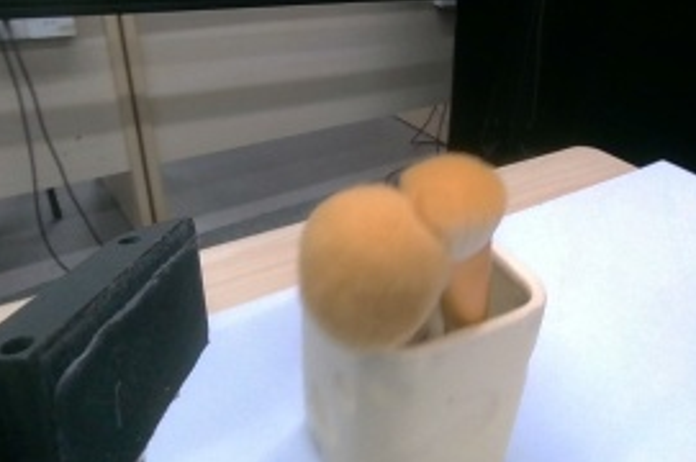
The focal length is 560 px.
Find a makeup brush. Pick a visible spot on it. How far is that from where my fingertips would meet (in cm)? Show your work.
Where the fingertips would meet: pixel (459, 237), depth ≈ 11.4 cm
Makeup brush: pixel (371, 260), depth ≈ 14.1 cm
Ahead = object depth - fingertip depth = 14.1 - 11.4 = 2.7 cm
Right of the fingertips ≈ -2.0 cm
Down from the fingertips ≈ 0.8 cm
Distance = √(ahead² + right² + down²) = √(2.7² + (-2.0)² + 0.8²) = 3.5 cm
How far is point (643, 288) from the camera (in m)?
0.41
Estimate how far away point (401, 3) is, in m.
1.65
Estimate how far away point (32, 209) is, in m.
1.58
